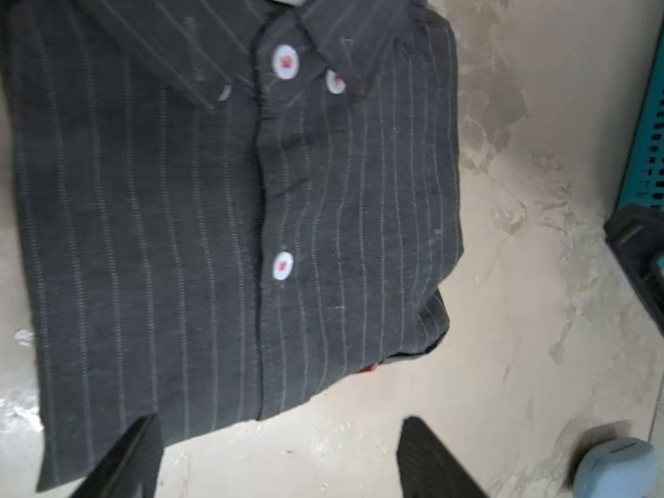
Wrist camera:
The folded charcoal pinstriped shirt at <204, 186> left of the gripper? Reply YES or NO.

YES.

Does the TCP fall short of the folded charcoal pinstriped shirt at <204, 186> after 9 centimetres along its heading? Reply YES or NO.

NO.

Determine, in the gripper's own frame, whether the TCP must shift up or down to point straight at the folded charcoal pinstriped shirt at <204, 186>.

Up.

